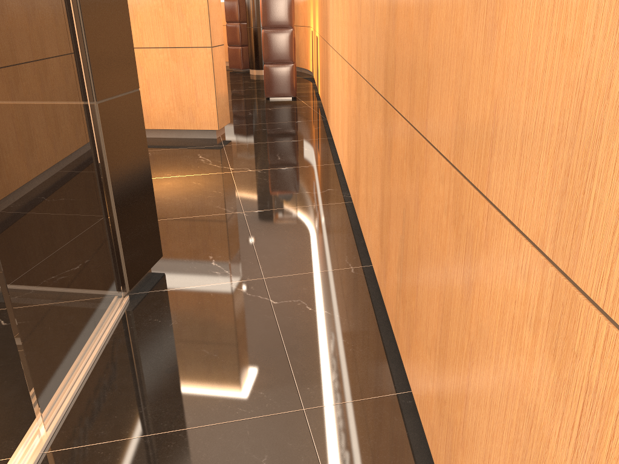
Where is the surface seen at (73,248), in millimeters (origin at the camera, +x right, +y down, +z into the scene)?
(-876, 59, 1989)

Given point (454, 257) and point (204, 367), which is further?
point (204, 367)

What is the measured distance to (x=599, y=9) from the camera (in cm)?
62

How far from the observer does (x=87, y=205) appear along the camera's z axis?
2133 millimetres

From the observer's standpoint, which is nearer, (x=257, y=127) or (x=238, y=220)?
(x=238, y=220)

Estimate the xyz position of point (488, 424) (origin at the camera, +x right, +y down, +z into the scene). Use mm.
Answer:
(345, 372, 1035)

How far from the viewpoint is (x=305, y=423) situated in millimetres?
1780

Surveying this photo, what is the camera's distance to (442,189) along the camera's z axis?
4.32 feet

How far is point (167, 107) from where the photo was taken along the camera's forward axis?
5.65m

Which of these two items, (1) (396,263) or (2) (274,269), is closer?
(1) (396,263)

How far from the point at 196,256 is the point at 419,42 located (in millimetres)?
1893

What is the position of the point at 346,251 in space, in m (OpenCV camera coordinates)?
(0.21, 0.11, 3.03)

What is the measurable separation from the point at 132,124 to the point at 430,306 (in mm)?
1694

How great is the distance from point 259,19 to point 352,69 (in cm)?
836

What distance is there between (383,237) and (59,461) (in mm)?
1414

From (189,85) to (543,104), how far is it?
204 inches

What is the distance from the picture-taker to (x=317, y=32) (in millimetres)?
7781

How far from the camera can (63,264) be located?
1904 mm

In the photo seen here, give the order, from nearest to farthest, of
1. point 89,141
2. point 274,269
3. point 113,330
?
point 89,141 < point 113,330 < point 274,269

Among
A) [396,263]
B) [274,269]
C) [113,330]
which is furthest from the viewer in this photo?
[274,269]

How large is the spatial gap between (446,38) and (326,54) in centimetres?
489

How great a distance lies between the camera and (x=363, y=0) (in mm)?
2662

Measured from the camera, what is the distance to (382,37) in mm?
2119
